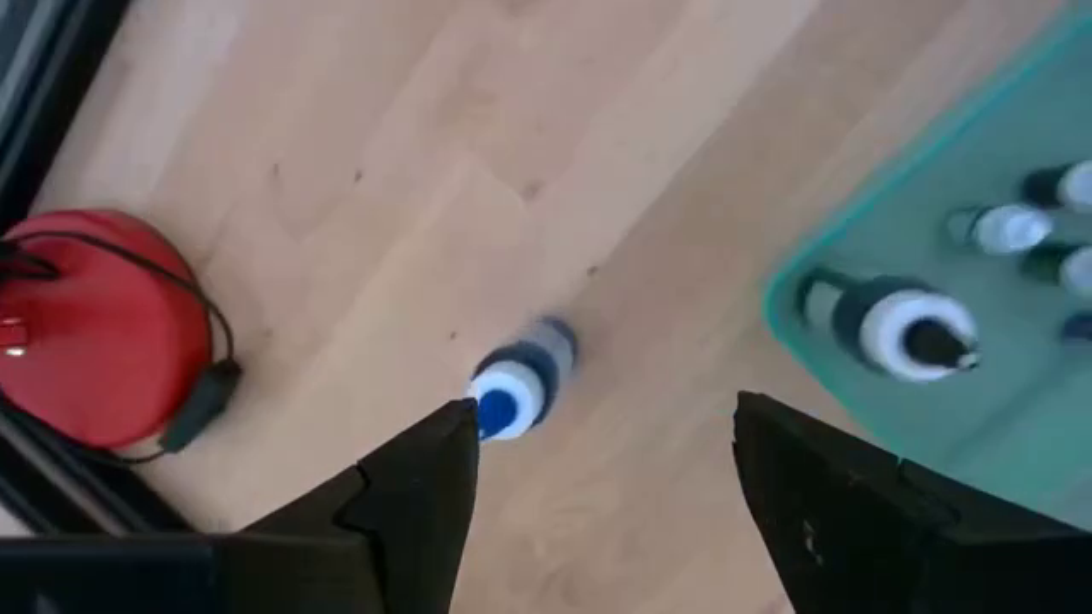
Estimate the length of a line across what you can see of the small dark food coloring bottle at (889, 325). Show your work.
True span ≈ 3.4 cm
Edge pixels: (871, 367), (910, 278)
Span in pixels = sqrt((910 - 871)^2 + (367 - 278)^2) = 97 px
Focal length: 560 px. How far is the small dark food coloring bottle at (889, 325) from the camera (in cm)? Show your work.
Depth = focal length * true span / span in pixels = 560 * 3.4 / 97 = 19.6 cm
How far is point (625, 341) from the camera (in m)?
0.294
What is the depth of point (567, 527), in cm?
32.0
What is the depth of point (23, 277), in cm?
32.2
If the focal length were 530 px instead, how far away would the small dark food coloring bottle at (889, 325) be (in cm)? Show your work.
Depth = focal length * true span / span in pixels = 530 * 3.4 / 97 = 18.6 cm
